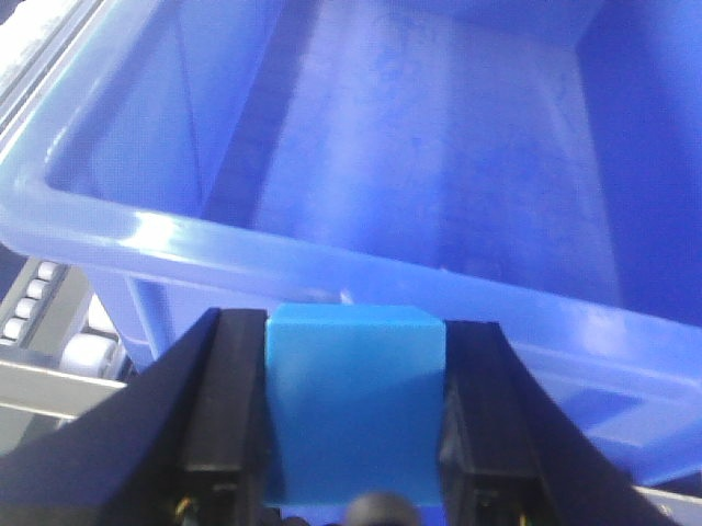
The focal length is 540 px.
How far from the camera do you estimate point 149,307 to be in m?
0.231

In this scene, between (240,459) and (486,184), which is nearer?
(240,459)

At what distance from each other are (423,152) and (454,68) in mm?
129

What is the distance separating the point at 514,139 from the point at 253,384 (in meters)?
0.445

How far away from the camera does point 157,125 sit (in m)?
0.266

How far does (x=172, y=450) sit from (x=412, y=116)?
0.437 meters

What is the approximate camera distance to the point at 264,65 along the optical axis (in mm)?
484

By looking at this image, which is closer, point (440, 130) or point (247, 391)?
point (247, 391)

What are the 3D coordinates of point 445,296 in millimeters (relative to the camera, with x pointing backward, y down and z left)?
(-179, 19, -36)

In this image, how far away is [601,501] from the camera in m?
0.066

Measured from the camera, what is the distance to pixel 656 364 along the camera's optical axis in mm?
178

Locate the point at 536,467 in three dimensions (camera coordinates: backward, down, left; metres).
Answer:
(-0.074, 0.031, -0.027)

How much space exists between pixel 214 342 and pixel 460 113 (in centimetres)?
43.5

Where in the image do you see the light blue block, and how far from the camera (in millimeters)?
(353, 400), 102 millimeters

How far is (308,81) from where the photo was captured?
1.585 ft

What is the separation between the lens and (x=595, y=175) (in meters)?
0.475

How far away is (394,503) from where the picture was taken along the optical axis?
0.351ft

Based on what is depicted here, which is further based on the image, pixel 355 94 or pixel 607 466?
pixel 355 94

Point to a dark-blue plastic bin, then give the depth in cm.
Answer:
(163, 236), 17.4 cm
